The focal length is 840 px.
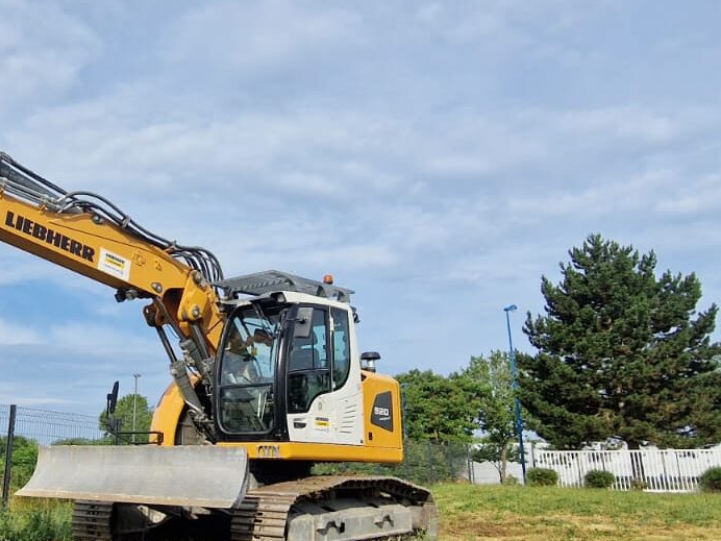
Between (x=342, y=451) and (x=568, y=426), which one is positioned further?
(x=568, y=426)

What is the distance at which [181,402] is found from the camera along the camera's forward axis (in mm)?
9402

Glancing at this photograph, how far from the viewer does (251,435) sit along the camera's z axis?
852 cm

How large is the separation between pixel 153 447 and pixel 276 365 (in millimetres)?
1507

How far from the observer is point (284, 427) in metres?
8.36

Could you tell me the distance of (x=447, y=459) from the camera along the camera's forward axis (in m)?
33.4

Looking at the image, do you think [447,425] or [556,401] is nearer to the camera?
[556,401]

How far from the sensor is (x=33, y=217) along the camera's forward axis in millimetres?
7367

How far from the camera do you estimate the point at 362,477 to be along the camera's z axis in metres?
9.04

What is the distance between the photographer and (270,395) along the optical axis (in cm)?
857

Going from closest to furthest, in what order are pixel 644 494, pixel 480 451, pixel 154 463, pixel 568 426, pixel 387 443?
pixel 154 463 < pixel 387 443 < pixel 644 494 < pixel 568 426 < pixel 480 451

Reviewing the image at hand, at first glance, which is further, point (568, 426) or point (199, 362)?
point (568, 426)

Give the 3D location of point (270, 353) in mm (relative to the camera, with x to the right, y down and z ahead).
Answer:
(-958, 875, 8747)

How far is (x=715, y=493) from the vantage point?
80.7 ft

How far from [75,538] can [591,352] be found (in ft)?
98.3

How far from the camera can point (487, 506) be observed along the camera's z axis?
17.5 m

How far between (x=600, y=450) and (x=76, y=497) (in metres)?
27.1

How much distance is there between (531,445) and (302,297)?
104 ft

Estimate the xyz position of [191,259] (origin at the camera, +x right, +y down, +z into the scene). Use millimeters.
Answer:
(-1866, -124, 9064)

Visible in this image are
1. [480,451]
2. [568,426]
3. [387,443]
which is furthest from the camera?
[480,451]

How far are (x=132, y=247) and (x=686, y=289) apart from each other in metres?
34.3

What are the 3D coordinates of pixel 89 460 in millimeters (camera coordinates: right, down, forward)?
(-2819, 1985, 8371)

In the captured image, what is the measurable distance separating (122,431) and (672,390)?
29.8 metres
